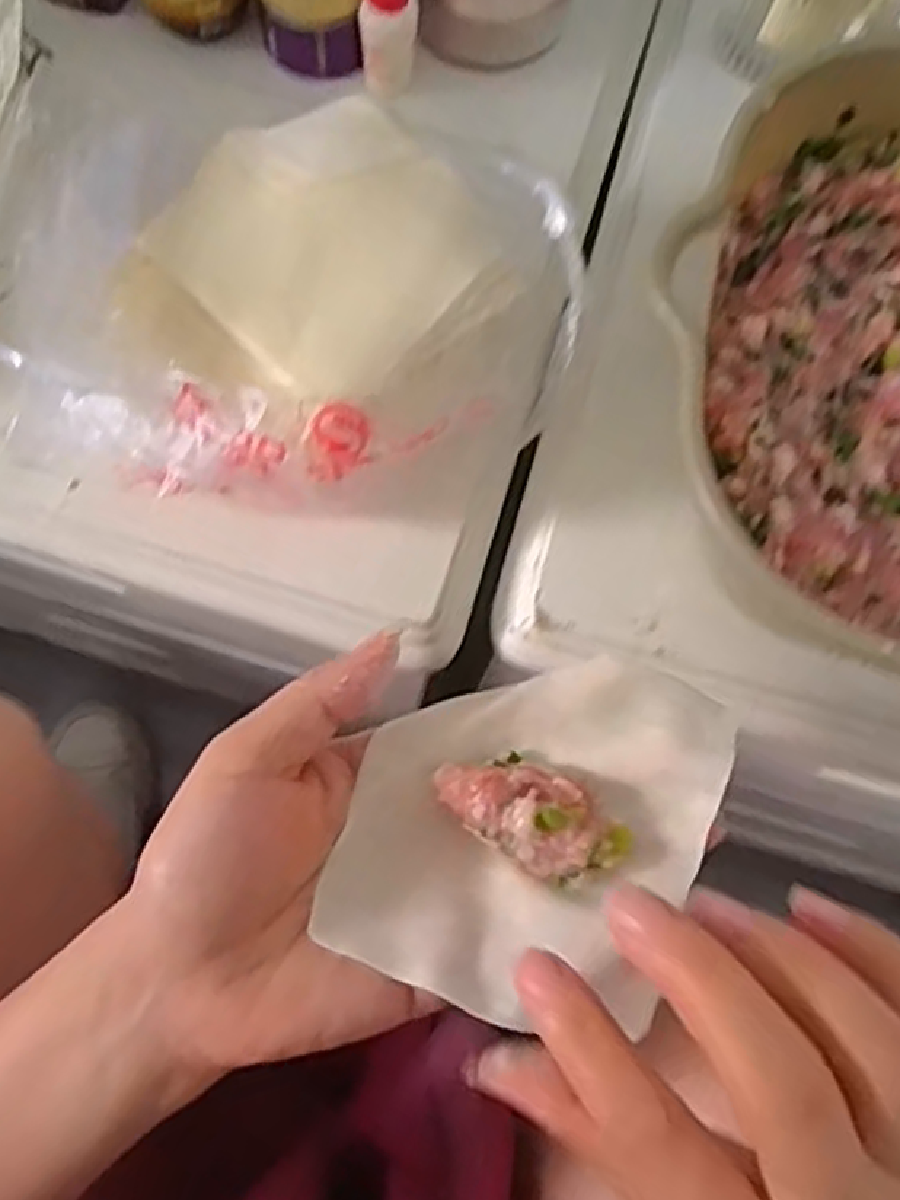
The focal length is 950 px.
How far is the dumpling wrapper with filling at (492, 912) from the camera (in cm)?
25.2
